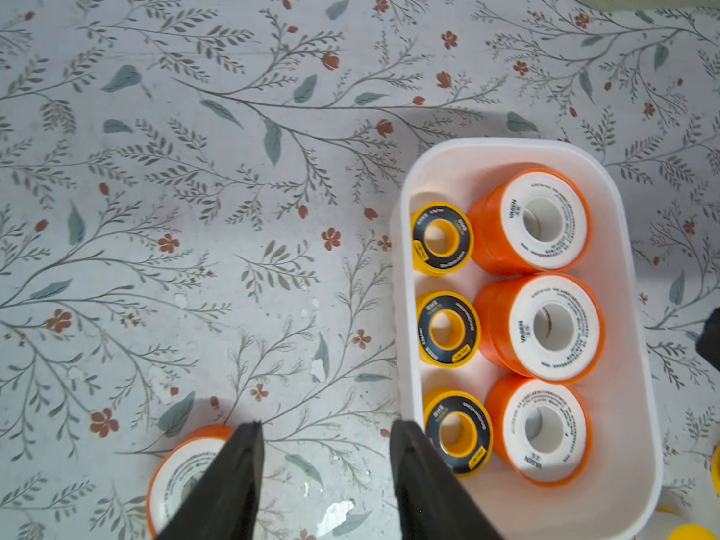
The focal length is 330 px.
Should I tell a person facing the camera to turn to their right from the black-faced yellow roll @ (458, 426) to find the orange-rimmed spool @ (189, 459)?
yes
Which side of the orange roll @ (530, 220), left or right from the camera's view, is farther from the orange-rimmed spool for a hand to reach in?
right
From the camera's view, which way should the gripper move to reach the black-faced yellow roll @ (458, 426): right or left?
right
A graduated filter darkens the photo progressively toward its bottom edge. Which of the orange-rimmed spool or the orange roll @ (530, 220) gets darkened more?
the orange-rimmed spool
